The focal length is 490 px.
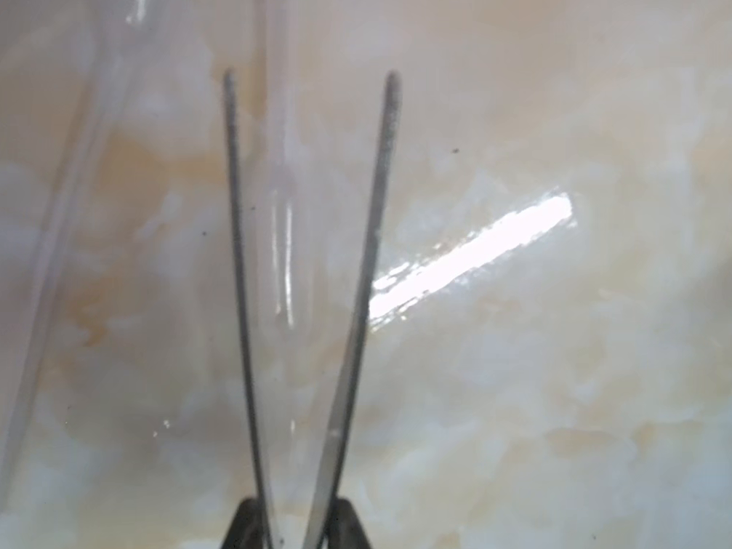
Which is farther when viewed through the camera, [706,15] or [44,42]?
[706,15]

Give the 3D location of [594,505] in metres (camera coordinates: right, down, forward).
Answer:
(0.058, 0.056, 0.141)

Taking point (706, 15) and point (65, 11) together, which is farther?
point (706, 15)

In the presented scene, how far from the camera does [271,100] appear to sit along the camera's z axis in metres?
0.095

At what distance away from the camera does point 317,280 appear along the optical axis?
0.107 m

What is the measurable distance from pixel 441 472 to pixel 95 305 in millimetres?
91

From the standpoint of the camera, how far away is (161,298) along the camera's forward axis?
0.330 ft

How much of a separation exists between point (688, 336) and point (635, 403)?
0.064 feet

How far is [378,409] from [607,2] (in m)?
0.094

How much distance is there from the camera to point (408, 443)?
12.4 centimetres

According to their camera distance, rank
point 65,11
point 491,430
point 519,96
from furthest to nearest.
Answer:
1. point 491,430
2. point 519,96
3. point 65,11

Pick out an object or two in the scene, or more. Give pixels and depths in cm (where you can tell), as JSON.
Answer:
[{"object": "thin clear dropper", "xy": [78, 161]}, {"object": "clear rod", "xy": [281, 152]}, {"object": "worktop", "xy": [594, 114], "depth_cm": 11.0}]

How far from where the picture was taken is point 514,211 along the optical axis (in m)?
0.113

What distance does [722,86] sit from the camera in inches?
4.52

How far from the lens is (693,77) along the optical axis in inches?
4.44

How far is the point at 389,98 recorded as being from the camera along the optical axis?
100mm

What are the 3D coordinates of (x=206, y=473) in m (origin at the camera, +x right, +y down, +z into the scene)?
(-0.039, 0.044, 0.115)
